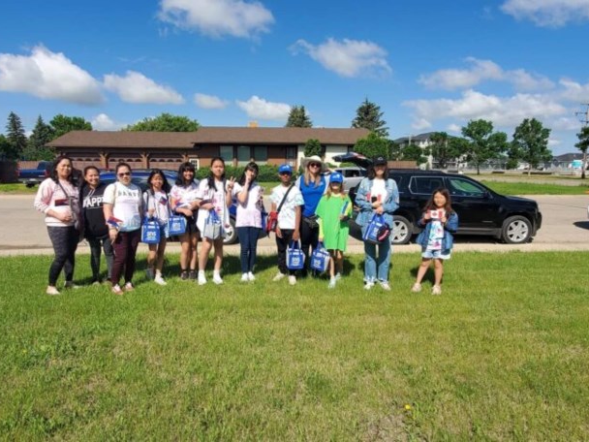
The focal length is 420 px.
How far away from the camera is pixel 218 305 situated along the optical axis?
485 centimetres

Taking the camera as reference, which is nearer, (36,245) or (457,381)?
(457,381)

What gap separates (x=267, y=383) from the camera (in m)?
3.21

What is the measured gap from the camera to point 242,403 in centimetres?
293

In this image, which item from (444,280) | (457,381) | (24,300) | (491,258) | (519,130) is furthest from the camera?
(519,130)

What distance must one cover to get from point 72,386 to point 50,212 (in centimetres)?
265

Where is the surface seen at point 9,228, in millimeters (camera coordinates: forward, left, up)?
(11201, 7888, -199)

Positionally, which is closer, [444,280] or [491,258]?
[444,280]

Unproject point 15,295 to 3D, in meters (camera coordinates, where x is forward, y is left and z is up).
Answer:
(5.01, 3.44, -0.91)

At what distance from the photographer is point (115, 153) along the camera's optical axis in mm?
41044

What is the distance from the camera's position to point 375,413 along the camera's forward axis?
292 cm

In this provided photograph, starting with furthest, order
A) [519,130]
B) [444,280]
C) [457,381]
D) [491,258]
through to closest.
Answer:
[519,130]
[491,258]
[444,280]
[457,381]

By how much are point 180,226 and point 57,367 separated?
261 cm

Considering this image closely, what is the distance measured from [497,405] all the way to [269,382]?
161 centimetres

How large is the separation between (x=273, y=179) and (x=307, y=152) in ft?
15.0

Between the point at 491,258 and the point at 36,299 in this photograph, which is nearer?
the point at 36,299

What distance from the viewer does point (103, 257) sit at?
7349 mm

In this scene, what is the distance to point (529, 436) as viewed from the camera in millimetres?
2718

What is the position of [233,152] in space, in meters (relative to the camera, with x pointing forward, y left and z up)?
(40.50, 5.92, 6.61)

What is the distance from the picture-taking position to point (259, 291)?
5.45 m

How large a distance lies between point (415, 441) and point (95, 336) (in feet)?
9.68

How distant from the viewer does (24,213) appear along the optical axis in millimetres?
14411

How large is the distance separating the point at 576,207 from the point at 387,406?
17.9 meters
